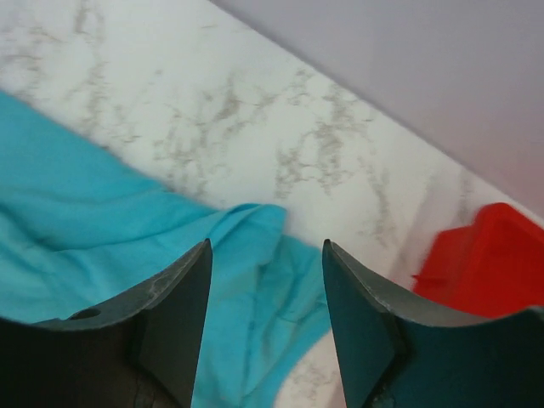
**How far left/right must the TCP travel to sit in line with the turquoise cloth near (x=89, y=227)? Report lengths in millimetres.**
Left: 140 mm.

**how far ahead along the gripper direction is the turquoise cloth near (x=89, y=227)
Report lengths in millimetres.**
75 mm.

